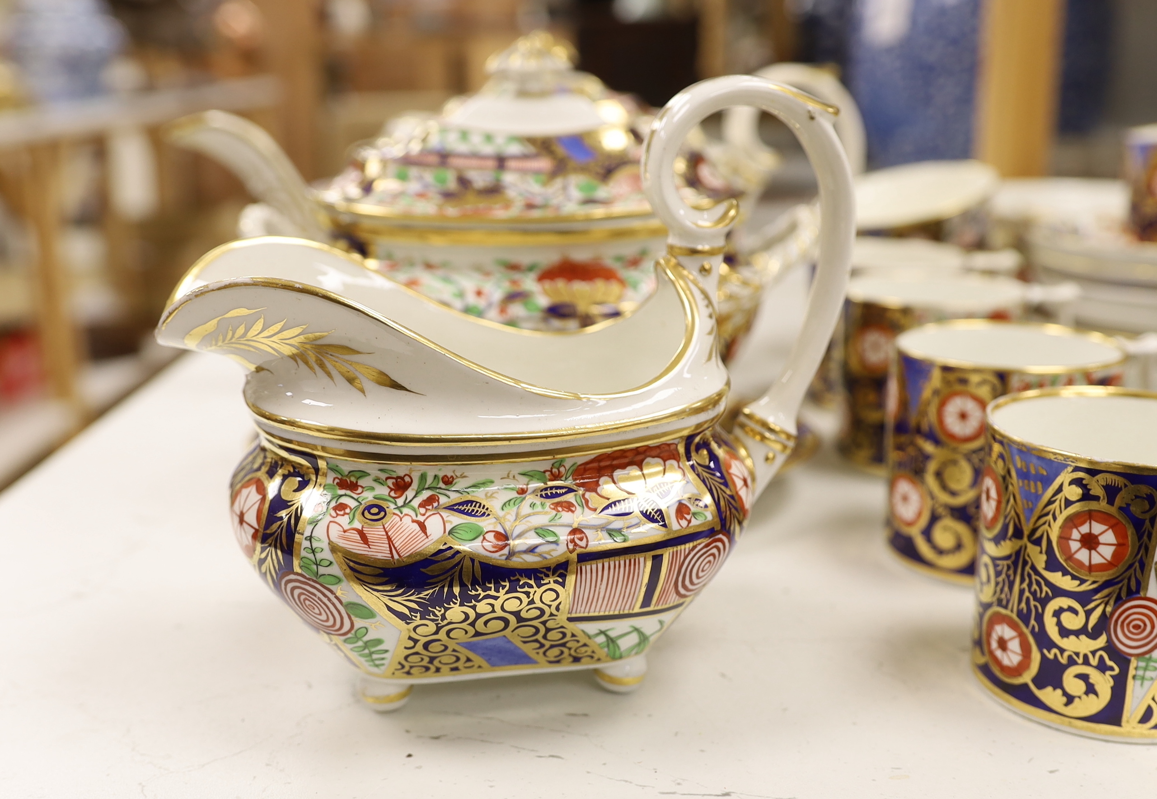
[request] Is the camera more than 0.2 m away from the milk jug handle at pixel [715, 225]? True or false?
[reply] True.
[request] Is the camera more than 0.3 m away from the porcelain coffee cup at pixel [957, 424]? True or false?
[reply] True.
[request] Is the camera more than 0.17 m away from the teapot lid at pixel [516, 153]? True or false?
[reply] True.
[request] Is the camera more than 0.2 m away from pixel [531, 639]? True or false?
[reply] True.
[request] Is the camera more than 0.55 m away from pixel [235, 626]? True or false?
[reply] False.
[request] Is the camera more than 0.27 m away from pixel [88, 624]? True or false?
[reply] True.
